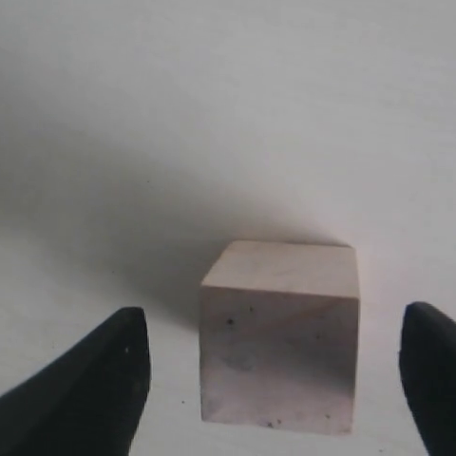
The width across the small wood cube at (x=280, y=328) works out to 0.039 metres.
